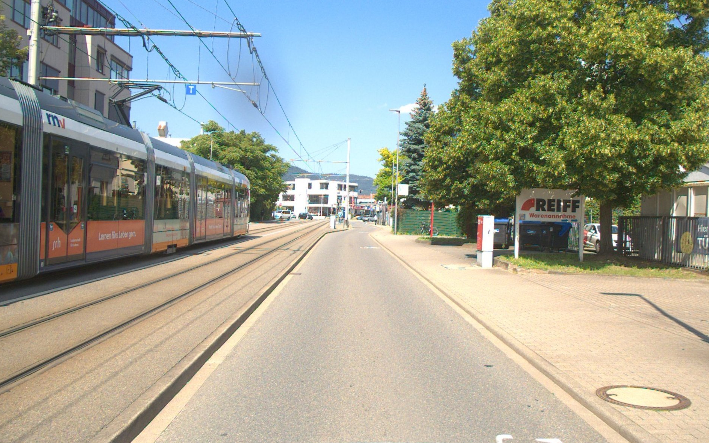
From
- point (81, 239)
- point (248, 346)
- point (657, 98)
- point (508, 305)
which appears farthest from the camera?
point (657, 98)

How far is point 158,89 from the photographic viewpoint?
19.0m

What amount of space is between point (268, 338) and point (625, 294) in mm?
7923

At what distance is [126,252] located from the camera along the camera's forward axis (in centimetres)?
1456

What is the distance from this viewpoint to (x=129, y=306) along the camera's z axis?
342 inches

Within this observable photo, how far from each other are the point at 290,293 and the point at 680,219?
43.2 feet

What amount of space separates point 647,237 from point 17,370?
20562 millimetres

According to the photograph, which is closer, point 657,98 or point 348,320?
point 348,320

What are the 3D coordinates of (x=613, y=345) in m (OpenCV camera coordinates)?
(3.11, 1.42, 7.25)

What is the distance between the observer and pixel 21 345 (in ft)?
19.7

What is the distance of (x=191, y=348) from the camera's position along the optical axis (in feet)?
20.8

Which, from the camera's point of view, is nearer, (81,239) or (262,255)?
(81,239)

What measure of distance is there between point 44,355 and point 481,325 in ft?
18.6

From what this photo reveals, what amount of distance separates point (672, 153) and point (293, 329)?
1264cm

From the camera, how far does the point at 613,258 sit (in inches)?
757

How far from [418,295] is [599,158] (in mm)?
6907

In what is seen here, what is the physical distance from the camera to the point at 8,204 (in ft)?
31.4

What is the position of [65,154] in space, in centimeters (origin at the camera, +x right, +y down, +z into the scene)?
(-533, -118, 1127)

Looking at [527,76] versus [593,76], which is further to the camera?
[593,76]

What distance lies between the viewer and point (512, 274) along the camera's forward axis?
51.3 feet

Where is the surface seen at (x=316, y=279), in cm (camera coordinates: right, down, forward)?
(-91, 132, 1456)

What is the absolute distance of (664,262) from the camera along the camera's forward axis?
1912cm

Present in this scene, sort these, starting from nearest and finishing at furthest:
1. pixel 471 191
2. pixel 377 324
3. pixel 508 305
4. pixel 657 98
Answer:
pixel 377 324, pixel 508 305, pixel 657 98, pixel 471 191
